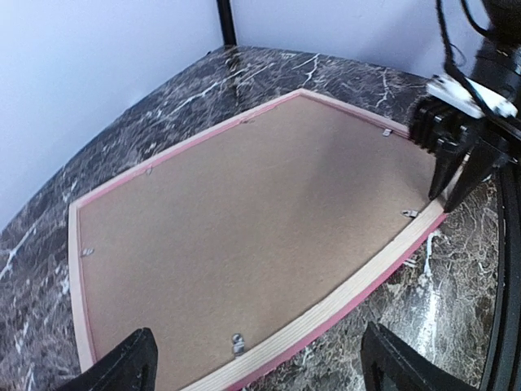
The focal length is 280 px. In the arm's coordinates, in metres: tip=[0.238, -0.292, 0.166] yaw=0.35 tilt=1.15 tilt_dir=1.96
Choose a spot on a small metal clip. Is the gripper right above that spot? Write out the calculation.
Small metal clip: at (238, 340)
Spot straight below the gripper: (276, 377)
Offset right in the picture ~ -0.030 m
Offset up in the picture ~ 0.030 m
Picture right, in the arm's axes = (cos(yaw), sin(yaw)) = (cos(0.35), sin(0.35)) = (0.939, 0.343)
Picture up, in the arm's axes = (-sin(yaw), cos(yaw)) = (-0.343, 0.939)
Move = offset right * picture right + offset up * picture up = -0.030 * (0.939, 0.343) + 0.030 * (-0.343, 0.939) = (-0.038, 0.018) m
Target = tip + move = (0.238, -0.292) + (-0.038, 0.018) = (0.200, -0.274) m
Distance to move = sqrt((-0.038)**2 + 0.018**2) = 0.042 m
Lined up (within 0.02 m)? 0.042 >= 0.02, so no
